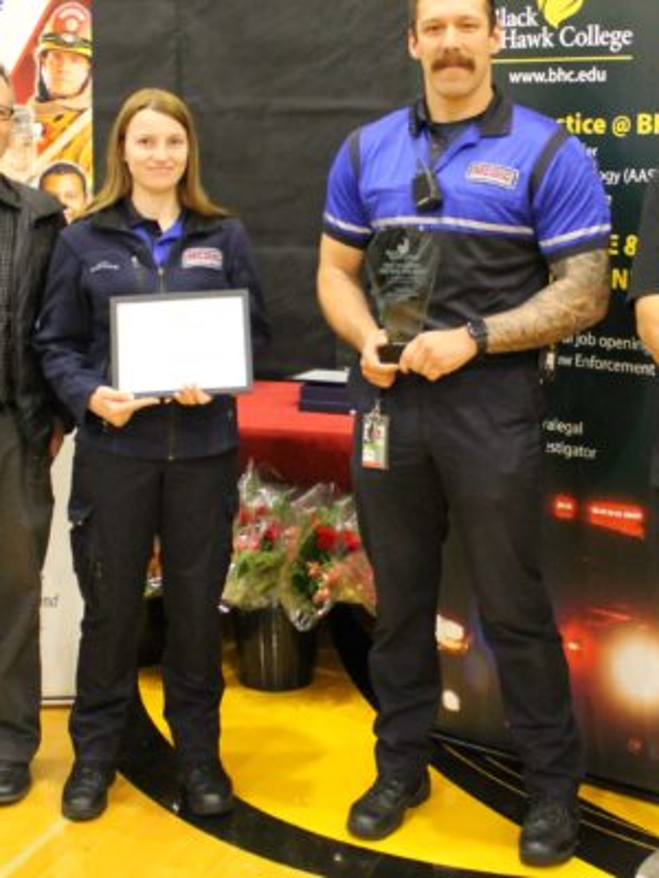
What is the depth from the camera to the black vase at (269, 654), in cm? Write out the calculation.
Opposite edges: (234, 646), (317, 646)
Physical span across the view ~ 24.7 cm
Span in the image = 317 - 234 = 83 px
Focal length ~ 1400 px
Distance from the camera = focal length * physical span / span in the image = 1400 * 24.7 / 83 = 416.6 cm
